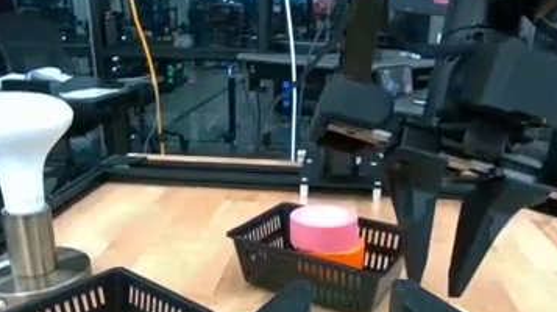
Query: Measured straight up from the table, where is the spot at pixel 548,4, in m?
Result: It's 0.259 metres up.
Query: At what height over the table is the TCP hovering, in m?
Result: The tips are 0.190 metres up.
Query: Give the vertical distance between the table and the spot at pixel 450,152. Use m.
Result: Its height is 0.175 metres.
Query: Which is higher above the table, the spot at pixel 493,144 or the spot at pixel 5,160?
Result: It's the spot at pixel 493,144.
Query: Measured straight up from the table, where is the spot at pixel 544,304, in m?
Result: Its height is 0.000 metres.
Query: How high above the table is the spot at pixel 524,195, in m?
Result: Its height is 0.153 metres.
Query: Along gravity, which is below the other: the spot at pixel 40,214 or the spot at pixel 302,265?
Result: It's the spot at pixel 302,265.
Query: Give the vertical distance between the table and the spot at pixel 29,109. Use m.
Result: It's 0.171 metres up.
